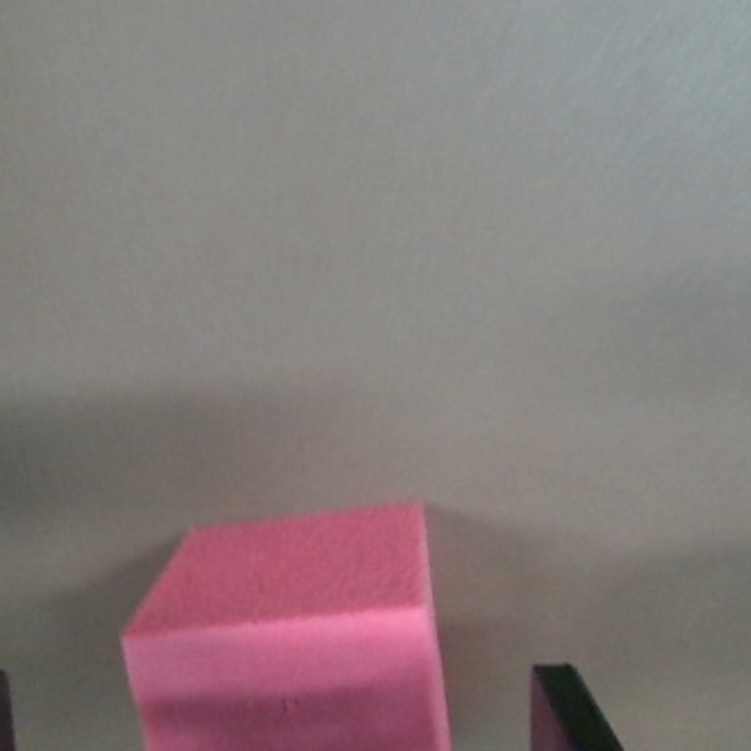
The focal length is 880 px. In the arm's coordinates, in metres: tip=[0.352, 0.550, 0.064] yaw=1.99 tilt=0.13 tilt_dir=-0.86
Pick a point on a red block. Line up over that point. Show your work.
Red block: at (294, 697)
Going straight down, the gripper lands at: (275, 679)
Offset right in the image ≈ 0.004 m
Offset up in the image ≈ -0.001 m
Image right, in the arm's axes = (cos(yaw), sin(yaw)) = (cos(1.99), sin(1.99)) = (-0.407, 0.913)
Image up, in the arm's axes = (-sin(yaw), cos(yaw)) = (-0.913, -0.407)
Move = offset right × image right + offset up × image up = 0.004 × (-0.407, 0.913) + (-0.001) × (-0.913, -0.407) = (-0.001, 0.004) m
New position = tip + move = (0.352, 0.550) + (-0.001, 0.004) = (0.351, 0.554) m
Distance to move = √((-0.001)² + 0.004²) = 0.004 m
Lined up before the move (within 0.02 m)? 0.004 < 0.02, so yes
